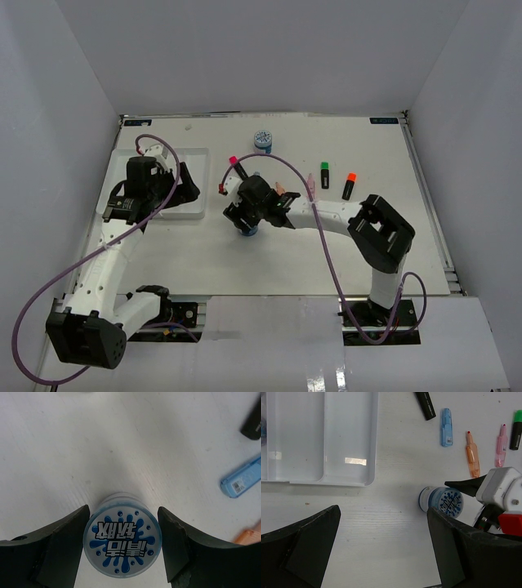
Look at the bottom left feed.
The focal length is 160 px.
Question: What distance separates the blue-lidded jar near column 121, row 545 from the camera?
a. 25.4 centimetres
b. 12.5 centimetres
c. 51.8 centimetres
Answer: b

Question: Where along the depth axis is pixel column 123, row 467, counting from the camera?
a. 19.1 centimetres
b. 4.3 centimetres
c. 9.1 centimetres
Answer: a

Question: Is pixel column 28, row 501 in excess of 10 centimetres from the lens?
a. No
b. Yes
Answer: b

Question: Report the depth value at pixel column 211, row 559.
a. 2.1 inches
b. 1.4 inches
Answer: a

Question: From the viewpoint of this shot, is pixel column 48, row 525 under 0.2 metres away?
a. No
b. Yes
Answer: b

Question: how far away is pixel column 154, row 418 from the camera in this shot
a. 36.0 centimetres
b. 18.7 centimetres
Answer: b

